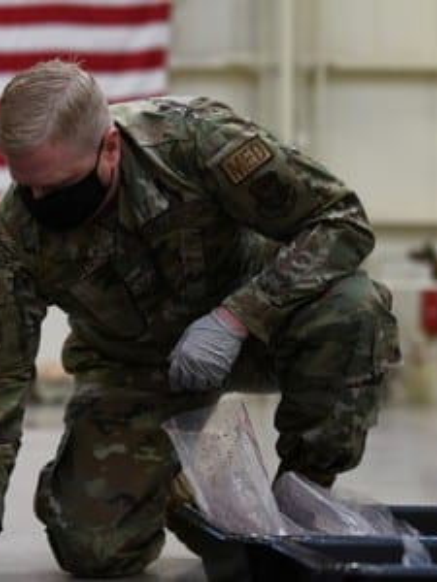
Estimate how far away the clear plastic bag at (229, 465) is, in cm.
481.6
